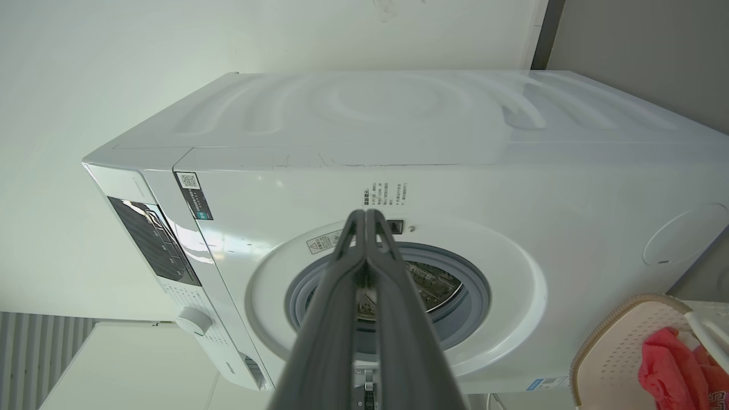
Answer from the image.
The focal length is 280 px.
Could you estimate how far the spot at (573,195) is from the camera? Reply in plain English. The spot at (573,195) sits 31.3 cm from the camera.
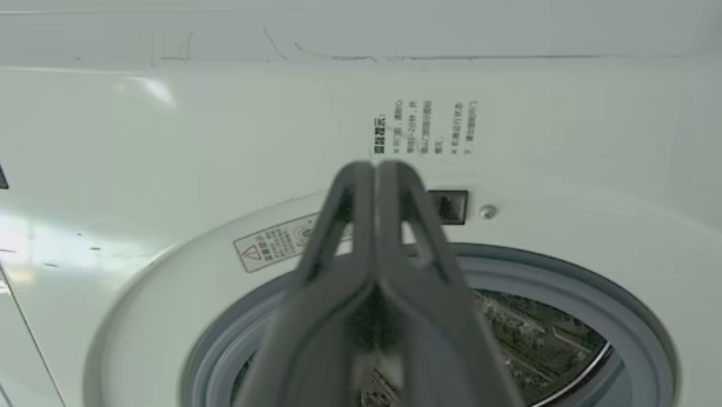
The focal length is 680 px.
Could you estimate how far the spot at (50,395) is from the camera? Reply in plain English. The spot at (50,395) sits 45.7 cm from the camera.
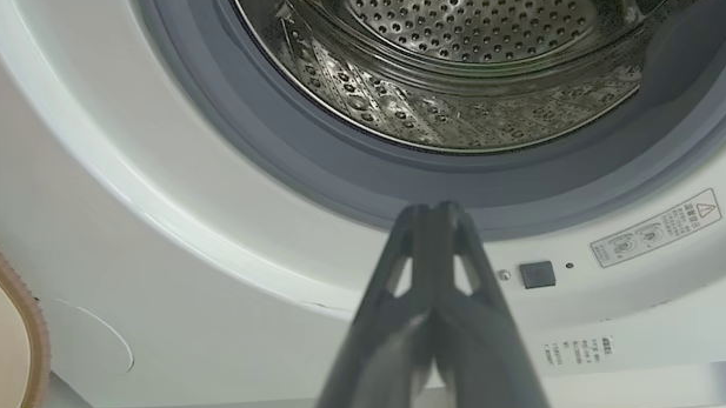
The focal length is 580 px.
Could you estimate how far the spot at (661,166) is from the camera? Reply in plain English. The spot at (661,166) sits 31.3 cm from the camera.
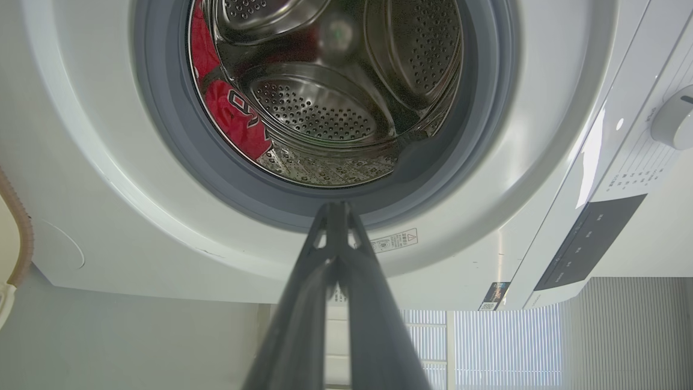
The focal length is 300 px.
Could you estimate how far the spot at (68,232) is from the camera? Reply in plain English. The spot at (68,232) sits 37.0 cm from the camera.
